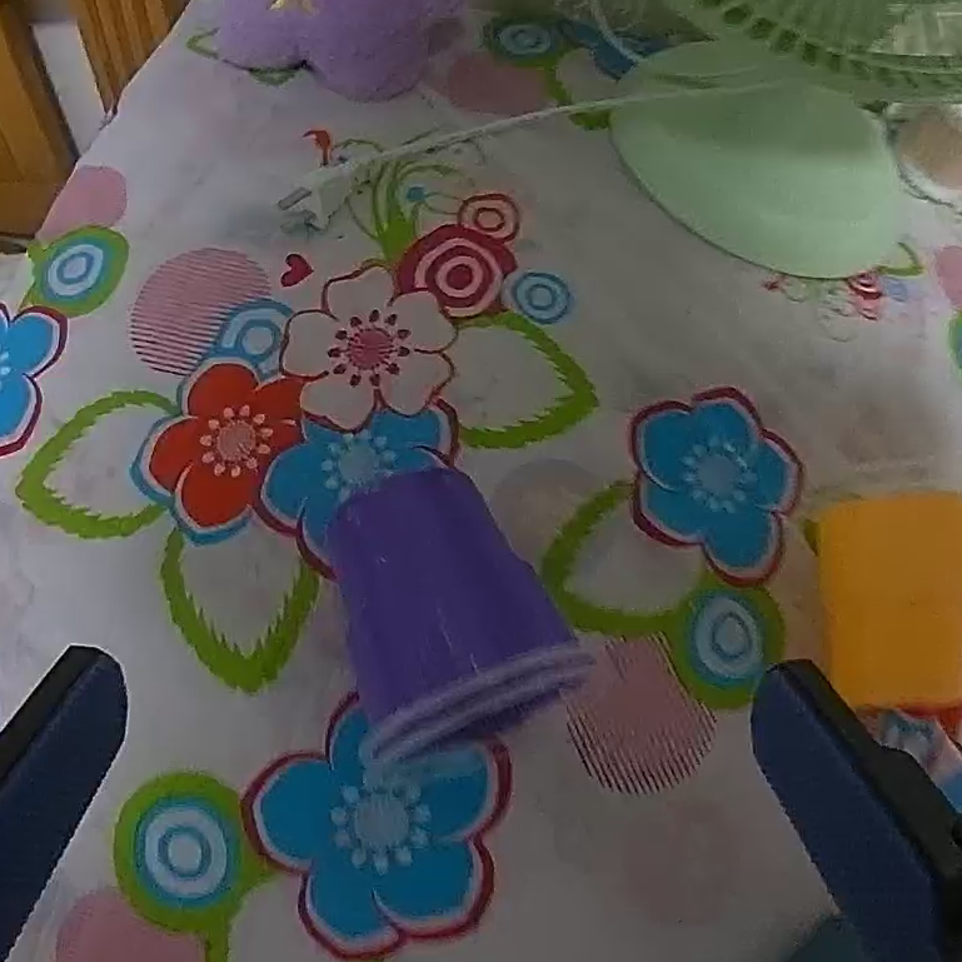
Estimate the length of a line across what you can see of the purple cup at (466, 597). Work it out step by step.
Real span ≈ 5.6 cm
Opposite edges: (347, 634), (536, 576)
Span in the image = √((536 − 347)² + (634 − 576)²) = 198 px
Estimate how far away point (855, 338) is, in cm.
32.7
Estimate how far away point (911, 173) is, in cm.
38.1
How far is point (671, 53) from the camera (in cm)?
38.5
